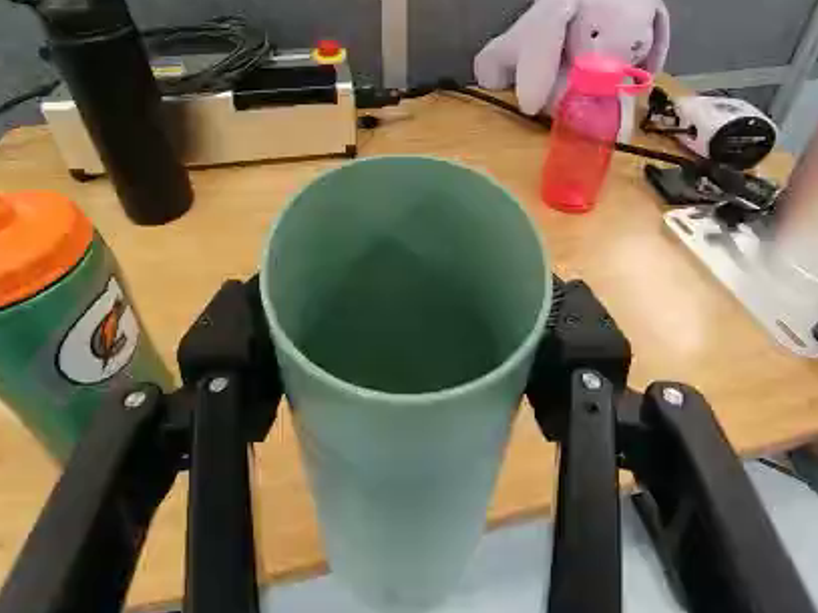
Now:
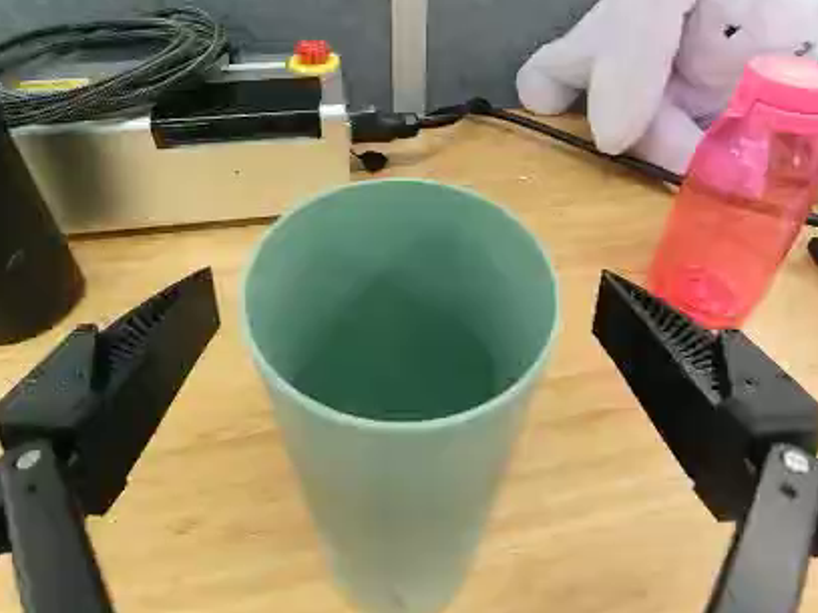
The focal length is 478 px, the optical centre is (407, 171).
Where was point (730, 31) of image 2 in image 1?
[594, 34]
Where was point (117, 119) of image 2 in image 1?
[212, 92]
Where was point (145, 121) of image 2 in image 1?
[229, 93]
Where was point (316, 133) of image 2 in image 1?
[333, 101]
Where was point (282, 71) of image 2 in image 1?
[309, 60]
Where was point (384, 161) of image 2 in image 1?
[377, 122]
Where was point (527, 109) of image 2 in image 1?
[480, 85]
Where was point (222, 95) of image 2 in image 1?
[271, 75]
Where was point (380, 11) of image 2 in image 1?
[373, 15]
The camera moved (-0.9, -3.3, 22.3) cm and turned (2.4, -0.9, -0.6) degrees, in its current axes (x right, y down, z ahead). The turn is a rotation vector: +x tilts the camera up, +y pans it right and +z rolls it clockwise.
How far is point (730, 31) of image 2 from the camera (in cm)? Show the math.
In image 1: (594, 34)
Lens distortion: small
Corrected for the turn = (594, 34) rotated by (-2.4, 0.9, 0.6) degrees = (602, 57)
Disparity in x = 602 − 730 = -128 px
Pixels from centre = 602 − 407 = 195 px
Depth = (focal length × move right − pixels from centre × move ahead) ÷ disparity = (478 × (-0.9) − 195 × 22.3) ÷ (-128) = (-430.2 − 4348.5) ÷ (-128) = -4778.7 ÷ (-128) = 37.3 cm
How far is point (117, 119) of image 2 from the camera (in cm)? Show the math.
In image 1: (212, 92)
Lens distortion: small
Corrected for the turn = (212, 92) rotated by (-2.4, 0.9, 0.6) degrees = (223, 111)
Disparity in x = 223 − 117 = 106 px
Pixels from centre = 223 − 407 = -184 px
Depth = (focal length × move right − pixels from centre × move ahead) ÷ disparity = (478 × (-0.9) − (-184) × 22.3) ÷ 106 = (-430.2 − (-4103.2)) ÷ 106 = 3673 ÷ 106 = 34.7 cm
